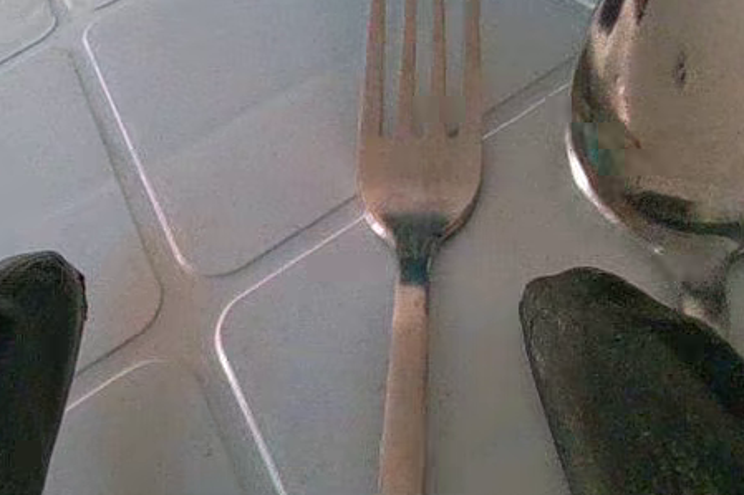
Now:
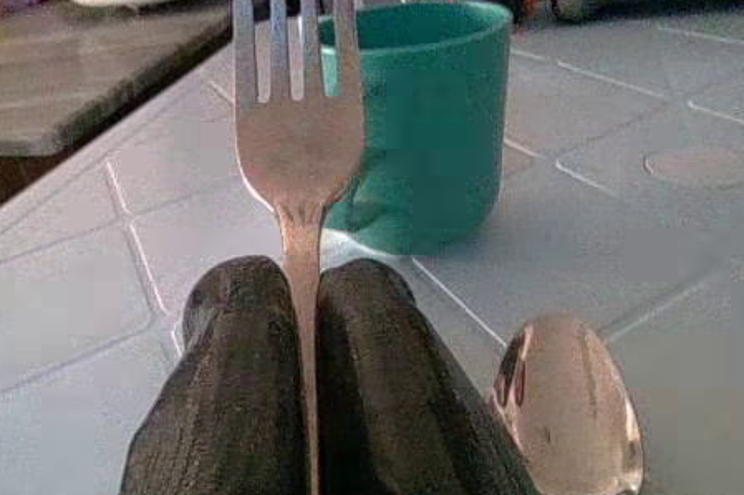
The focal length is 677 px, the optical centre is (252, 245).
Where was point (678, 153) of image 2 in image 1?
out of view
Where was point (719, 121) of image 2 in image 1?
out of view
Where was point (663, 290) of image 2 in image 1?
out of view
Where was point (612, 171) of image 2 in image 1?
out of view
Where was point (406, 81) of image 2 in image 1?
out of view
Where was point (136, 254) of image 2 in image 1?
out of view
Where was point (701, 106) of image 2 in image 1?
out of view
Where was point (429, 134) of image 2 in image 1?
out of view
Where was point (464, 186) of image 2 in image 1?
out of view
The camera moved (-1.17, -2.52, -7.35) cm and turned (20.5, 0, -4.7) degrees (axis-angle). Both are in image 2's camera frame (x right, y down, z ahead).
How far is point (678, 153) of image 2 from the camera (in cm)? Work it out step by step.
Match in image 1: out of view, so can't triangulate
Depth ≈ 32.2 cm
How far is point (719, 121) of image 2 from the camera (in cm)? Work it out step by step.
Match in image 1: out of view, so can't triangulate
Depth ≈ 34.3 cm
